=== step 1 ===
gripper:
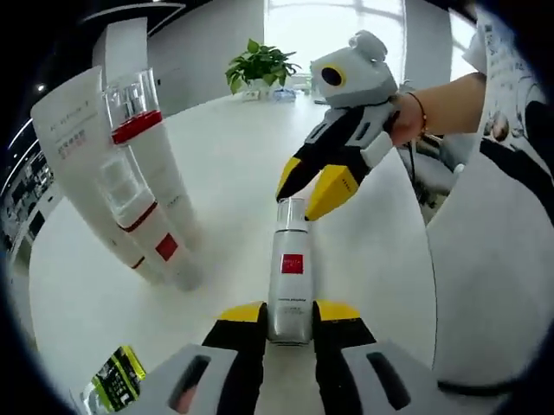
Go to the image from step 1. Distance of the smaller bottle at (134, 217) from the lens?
Maybe 0.074m.
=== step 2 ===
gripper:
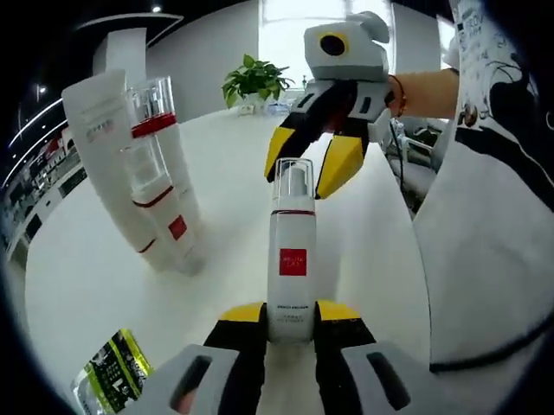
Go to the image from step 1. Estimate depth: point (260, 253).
The depth is 0.160m.
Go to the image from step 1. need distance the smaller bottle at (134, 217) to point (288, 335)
Around 0.106m, point to point.
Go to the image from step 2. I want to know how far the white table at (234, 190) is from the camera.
The white table at (234, 190) sits about 0.254m away.
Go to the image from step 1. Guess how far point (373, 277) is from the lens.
It's about 0.139m away.
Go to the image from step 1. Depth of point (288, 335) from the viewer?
0.085m.
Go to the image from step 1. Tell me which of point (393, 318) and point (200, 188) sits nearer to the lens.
Point (393, 318), I think.
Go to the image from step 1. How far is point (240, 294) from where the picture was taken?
0.133m, roughly.
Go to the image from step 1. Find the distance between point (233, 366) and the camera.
That's 0.048m.
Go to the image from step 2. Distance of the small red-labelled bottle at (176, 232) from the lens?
Close to 0.117m.
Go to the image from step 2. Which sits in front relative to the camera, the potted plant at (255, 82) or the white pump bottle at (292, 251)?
The white pump bottle is closer.
